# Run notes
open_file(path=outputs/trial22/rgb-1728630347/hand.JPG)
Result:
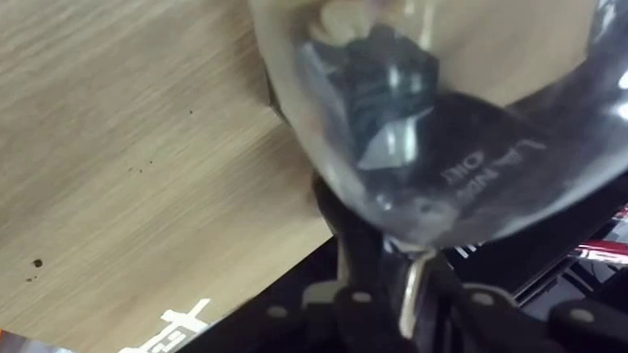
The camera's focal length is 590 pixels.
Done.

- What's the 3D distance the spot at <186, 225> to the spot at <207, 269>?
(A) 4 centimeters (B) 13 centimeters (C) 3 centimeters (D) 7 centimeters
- (D)
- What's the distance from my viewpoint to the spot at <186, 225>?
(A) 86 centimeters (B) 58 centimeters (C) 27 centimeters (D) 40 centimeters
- (D)
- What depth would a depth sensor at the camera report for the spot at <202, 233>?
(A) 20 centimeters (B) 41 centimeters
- (B)
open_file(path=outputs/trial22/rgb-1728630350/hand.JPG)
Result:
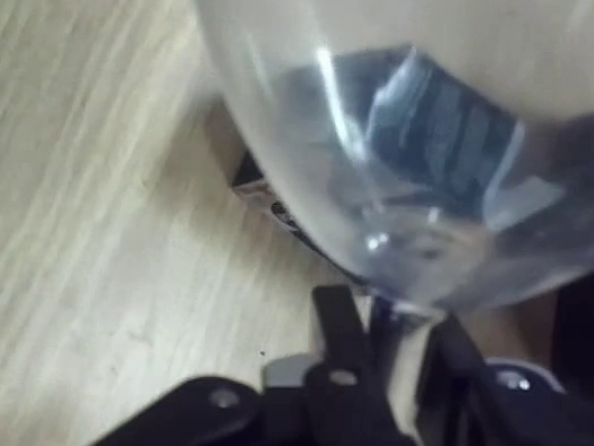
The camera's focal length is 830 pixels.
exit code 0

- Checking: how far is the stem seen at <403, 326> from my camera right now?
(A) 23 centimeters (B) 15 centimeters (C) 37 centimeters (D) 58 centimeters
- (B)
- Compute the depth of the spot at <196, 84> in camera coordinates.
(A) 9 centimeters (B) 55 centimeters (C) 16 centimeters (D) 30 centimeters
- (D)
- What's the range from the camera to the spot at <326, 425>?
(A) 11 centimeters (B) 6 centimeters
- (A)
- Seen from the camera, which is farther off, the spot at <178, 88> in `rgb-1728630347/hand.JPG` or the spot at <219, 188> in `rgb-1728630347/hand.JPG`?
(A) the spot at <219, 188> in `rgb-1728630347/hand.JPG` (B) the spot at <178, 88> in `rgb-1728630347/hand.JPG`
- (A)
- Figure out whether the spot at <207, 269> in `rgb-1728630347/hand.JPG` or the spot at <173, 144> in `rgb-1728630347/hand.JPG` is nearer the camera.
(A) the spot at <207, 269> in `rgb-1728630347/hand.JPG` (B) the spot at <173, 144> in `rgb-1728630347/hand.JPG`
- (B)
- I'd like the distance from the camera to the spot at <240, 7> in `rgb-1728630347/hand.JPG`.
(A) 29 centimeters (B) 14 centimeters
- (A)
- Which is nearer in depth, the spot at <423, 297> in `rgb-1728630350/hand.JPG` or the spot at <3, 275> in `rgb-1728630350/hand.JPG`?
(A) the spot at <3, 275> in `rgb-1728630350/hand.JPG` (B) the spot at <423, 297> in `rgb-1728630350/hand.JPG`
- (B)
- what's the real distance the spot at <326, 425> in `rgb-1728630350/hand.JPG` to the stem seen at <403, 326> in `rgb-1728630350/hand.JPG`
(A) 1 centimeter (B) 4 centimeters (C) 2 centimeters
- (B)
